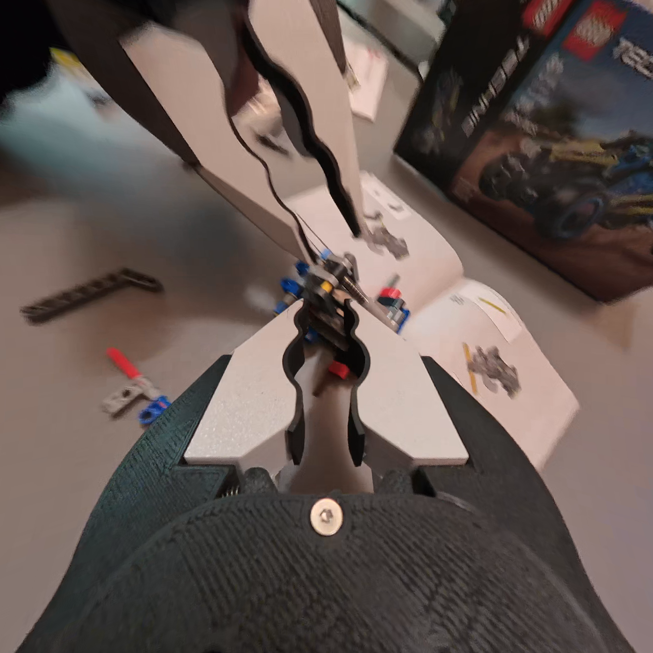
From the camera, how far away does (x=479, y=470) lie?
0.200 feet

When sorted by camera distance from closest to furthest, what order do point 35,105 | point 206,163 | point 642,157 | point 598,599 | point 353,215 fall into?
point 598,599 < point 206,163 < point 353,215 < point 642,157 < point 35,105

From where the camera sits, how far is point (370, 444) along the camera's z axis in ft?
0.228

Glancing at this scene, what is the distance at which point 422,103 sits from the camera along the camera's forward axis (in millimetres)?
234

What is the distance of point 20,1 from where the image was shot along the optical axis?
132mm

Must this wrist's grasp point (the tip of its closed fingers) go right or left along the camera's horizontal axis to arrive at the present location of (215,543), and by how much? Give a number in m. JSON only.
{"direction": "left", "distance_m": 0.019}

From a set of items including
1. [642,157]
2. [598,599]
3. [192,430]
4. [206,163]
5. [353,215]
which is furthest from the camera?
[642,157]

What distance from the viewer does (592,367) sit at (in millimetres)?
233

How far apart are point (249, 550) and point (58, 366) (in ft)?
0.543

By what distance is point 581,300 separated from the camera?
262mm

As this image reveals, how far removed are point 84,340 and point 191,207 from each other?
11.5 centimetres

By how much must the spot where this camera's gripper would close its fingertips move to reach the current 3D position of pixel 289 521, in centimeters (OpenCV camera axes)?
(-0.7, 4.9, -10.4)

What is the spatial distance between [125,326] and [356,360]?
0.143 meters

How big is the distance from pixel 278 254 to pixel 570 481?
0.854 feet

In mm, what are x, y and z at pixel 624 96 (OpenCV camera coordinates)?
(183, -141, 168)

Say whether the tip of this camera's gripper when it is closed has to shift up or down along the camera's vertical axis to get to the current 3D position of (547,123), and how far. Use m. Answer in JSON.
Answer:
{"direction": "up", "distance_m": 0.130}

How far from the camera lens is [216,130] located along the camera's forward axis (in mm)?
108

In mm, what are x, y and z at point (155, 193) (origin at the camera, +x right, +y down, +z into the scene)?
(-125, -97, 201)

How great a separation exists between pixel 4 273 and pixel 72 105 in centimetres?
15.4

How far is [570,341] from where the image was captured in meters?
0.239

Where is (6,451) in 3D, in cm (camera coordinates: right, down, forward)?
(-15.0, 5.9, 12.9)

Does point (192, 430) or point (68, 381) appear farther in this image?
point (68, 381)

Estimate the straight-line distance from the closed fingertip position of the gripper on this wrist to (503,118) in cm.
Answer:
20.3

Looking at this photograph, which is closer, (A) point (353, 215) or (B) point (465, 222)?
(A) point (353, 215)

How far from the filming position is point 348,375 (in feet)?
0.595

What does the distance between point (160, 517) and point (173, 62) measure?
14.0 centimetres

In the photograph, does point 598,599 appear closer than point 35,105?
Yes
